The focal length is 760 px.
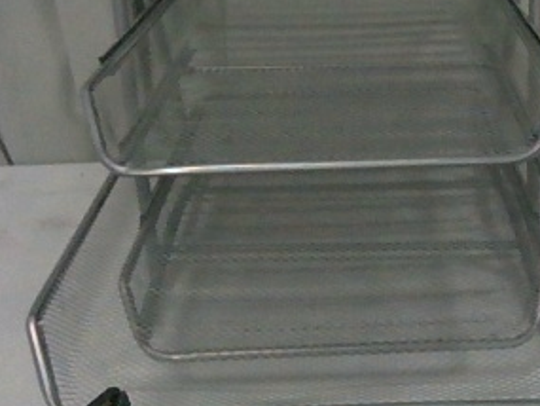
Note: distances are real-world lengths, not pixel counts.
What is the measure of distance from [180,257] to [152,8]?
0.19m

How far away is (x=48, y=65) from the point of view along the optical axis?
0.71m

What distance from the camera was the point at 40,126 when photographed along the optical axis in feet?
2.46

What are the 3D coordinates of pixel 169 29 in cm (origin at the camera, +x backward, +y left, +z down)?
(-60.3, 7.7, -13.5)

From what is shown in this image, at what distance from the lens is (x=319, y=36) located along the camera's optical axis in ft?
2.25

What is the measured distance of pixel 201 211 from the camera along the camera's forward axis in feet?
2.18

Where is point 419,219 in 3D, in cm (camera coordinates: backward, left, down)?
(-62.6, -12.6, 1.4)

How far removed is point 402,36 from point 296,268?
0.794ft

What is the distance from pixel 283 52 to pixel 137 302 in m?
0.32

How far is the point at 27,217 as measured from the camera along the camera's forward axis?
70.4cm

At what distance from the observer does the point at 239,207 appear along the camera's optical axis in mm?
666

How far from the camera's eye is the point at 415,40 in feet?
2.23

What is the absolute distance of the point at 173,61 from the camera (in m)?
0.61

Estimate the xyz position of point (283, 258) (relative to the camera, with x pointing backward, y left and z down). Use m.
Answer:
(-0.600, -0.011, 0.044)

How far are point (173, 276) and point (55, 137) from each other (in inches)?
9.74

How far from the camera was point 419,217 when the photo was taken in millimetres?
629
